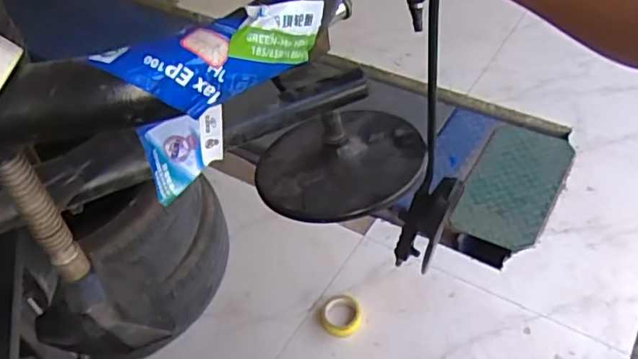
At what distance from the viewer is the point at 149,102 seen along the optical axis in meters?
0.422

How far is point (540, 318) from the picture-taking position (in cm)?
147.3

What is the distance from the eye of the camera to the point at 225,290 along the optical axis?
1.575 metres

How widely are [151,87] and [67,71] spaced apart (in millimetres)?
59

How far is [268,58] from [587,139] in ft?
5.741

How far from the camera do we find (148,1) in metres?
2.588

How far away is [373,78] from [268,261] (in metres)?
0.871

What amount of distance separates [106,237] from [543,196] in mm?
1249

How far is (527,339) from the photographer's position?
1435 millimetres

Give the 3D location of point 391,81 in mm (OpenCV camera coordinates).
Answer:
(275, -370, 2142)

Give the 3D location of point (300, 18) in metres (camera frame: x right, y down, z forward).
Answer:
(-0.015, -0.131, 0.465)

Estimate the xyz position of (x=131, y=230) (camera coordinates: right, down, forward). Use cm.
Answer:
(-39.8, 10.6, 124.3)

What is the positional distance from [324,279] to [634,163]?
107.4 centimetres

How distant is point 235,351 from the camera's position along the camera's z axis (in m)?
1.528

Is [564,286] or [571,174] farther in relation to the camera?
[571,174]

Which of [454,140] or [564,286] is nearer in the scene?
[564,286]

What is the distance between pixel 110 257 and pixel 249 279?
1.523 feet

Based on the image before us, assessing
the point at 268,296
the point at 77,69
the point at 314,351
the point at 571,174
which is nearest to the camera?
the point at 77,69

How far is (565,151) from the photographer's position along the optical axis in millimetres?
1885

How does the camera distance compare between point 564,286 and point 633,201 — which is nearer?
point 564,286

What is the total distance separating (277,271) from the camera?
1.614 meters

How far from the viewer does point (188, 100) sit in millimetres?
433

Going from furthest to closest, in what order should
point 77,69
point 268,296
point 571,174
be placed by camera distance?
point 571,174
point 268,296
point 77,69
